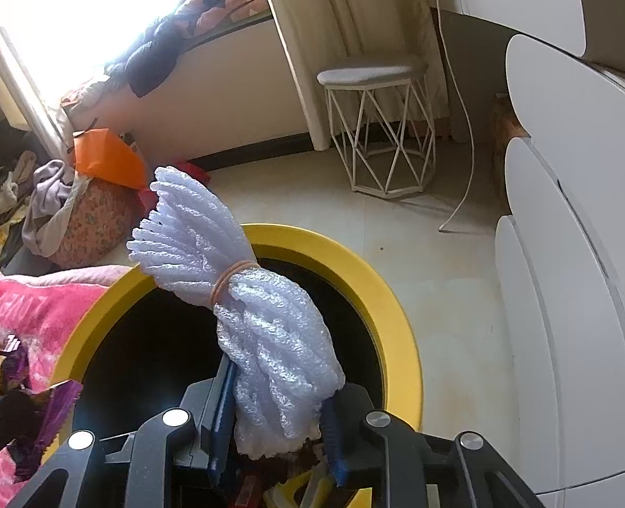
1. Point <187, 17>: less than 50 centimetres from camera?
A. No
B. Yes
A
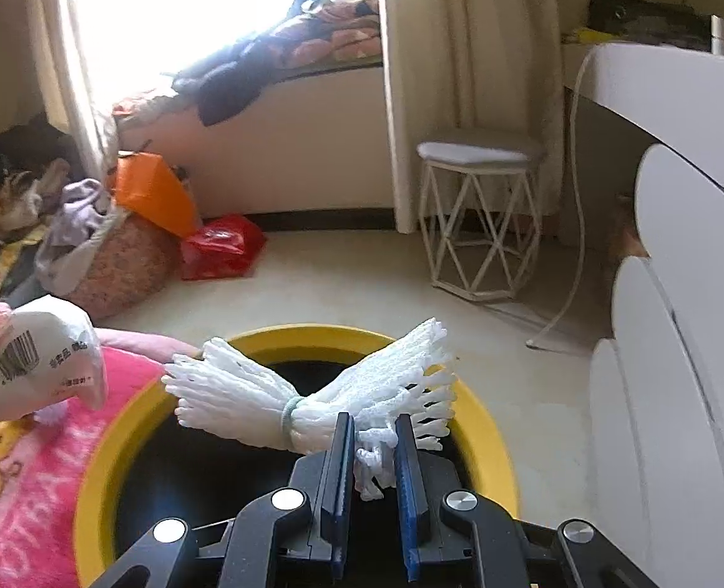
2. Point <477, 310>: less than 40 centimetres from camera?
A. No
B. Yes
A
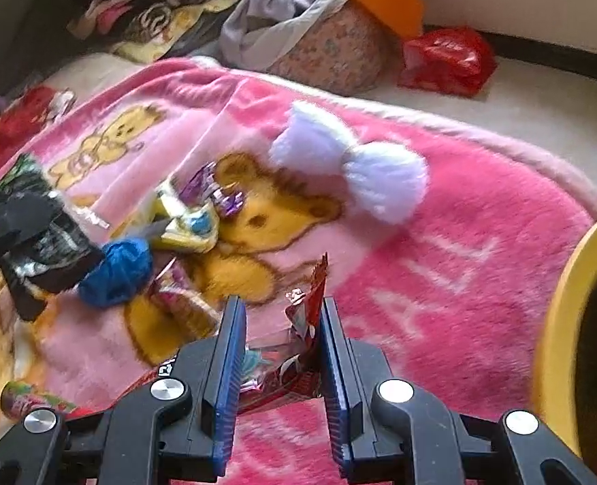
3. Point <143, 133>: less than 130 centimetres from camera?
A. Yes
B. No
A
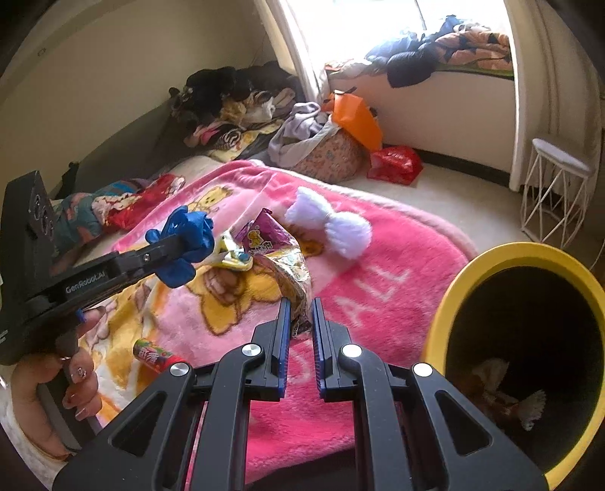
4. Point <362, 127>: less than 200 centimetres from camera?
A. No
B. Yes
B
